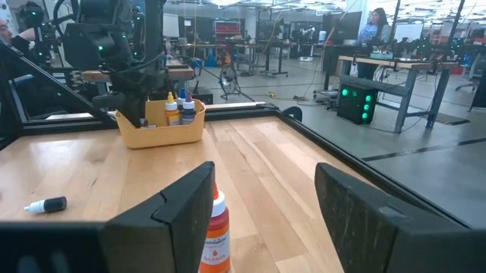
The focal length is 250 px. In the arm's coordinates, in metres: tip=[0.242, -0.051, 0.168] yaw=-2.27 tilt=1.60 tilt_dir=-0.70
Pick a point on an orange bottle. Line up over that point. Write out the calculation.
Orange bottle: pixel (216, 236)
Where the gripper would land: below the picture
Offset right in the picture ≈ -0.035 m
Offset up in the picture ≈ 0.100 m
Picture right, in the arm's axes = (cos(yaw), sin(yaw)) = (cos(-2.27), sin(-2.27)) = (-0.644, -0.765)
Picture up, in the arm's axes = (-sin(yaw), cos(yaw)) = (0.765, -0.644)
Move = offset right × picture right + offset up × picture up = -0.035 × (-0.644, -0.765) + 0.100 × (0.765, -0.644) = (0.099, -0.038) m
Target = tip + move = (0.242, -0.051) + (0.099, -0.038) = (0.341, -0.089) m
Distance to move = √(0.099² + (-0.038)²) = 0.106 m
Lined up to begin with (within 0.02 m)? 0.106 ≥ 0.02, so no
